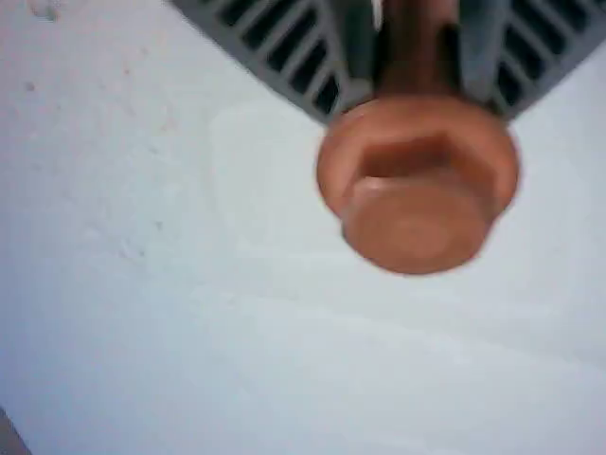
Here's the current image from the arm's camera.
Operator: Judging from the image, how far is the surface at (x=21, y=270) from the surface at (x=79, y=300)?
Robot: Approximately 3.0 centimetres.
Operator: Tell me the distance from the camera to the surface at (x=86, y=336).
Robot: Approximately 20.6 centimetres.
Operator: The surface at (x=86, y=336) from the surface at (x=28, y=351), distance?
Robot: Approximately 2.4 centimetres.
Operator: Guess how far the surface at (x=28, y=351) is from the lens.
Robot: Approximately 19.5 centimetres.
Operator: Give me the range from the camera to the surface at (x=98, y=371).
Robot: Approximately 20.3 centimetres.
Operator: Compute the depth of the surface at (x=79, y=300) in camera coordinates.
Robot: Approximately 21.0 centimetres.
